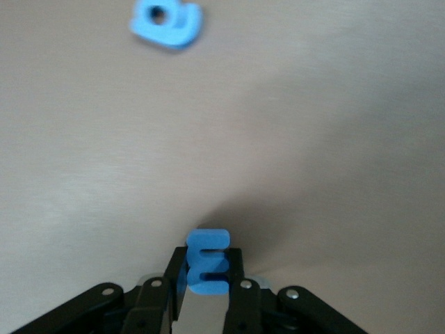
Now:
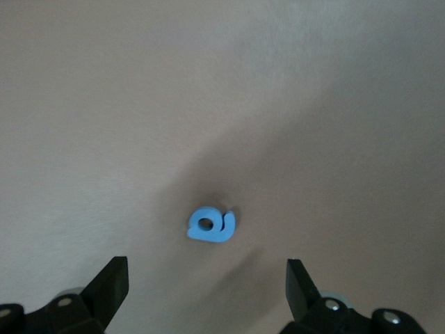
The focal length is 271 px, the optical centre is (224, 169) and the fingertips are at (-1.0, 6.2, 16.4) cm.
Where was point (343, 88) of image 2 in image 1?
out of view
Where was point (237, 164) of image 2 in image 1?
out of view
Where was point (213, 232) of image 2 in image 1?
[166, 28]
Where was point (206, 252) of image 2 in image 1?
[153, 66]
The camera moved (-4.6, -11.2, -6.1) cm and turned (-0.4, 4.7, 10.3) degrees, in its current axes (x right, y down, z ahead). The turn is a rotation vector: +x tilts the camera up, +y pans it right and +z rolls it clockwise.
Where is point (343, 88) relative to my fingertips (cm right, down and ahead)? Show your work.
Same point in image 1: out of view, so can't triangulate
Depth by eye ≈ 18.8 cm
Right of the camera = (x − centre x) × depth / focal length = (343 − 224) × 18.8 / 271 = 8.3 cm
Down from the camera = (y − centre y) × depth / focal length = (88 − 169) × 18.8 / 271 = -5.6 cm
From the fingertips = (right, down, depth) − fingertips = (8.3, -5.6, 18.8) − (-1.0, 6.2, 16.4) = (9.3, -11.8, 2.4) cm
Would the fingertips close on that exact spot? no
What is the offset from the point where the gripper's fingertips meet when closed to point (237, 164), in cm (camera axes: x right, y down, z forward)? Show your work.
Same point in image 1: out of view, so can't triangulate
Depth by eye ≈ 19.4 cm
Right of the camera = (x − centre x) × depth / focal length = (237 − 224) × 19.4 / 271 = 0.9 cm
Down from the camera = (y − centre y) × depth / focal length = (164 − 169) × 19.4 / 271 = -0.4 cm
From the fingertips = (right, down, depth) − fingertips = (0.9, -0.4, 19.4) − (-1.0, 6.2, 16.4) = (1.9, -6.6, 3.0) cm
Would the fingertips close on that exact spot? no
